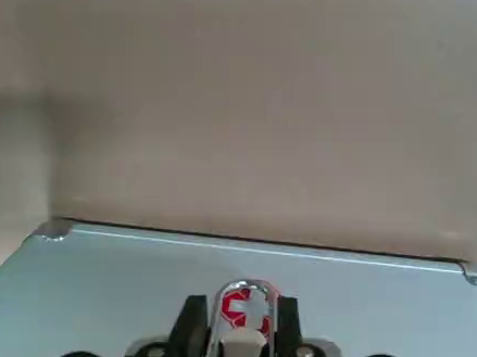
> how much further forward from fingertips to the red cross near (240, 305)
20 millimeters.
